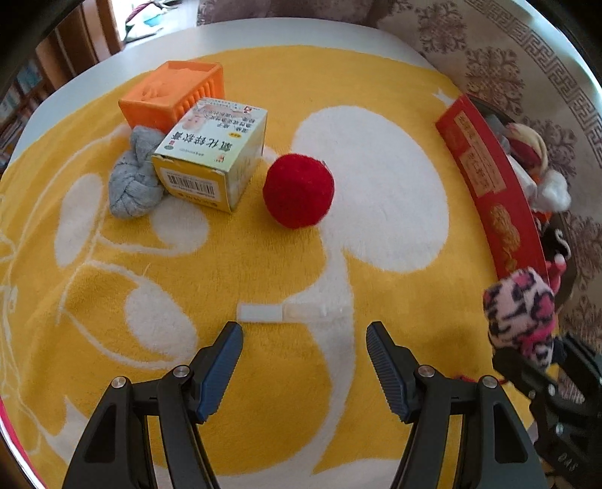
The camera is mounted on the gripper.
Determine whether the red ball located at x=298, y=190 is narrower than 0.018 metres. No
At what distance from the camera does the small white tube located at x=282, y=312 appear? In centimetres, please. 12.7 centimetres, roughly.
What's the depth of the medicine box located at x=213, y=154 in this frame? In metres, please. Looks like 0.092 metres.
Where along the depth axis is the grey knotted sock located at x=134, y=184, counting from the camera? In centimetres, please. Roughly 9.7 centimetres from the viewpoint.
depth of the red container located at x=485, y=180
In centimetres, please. That's 16.1 centimetres.
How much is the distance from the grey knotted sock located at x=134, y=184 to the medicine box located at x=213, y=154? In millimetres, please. About 53 millimetres apart.
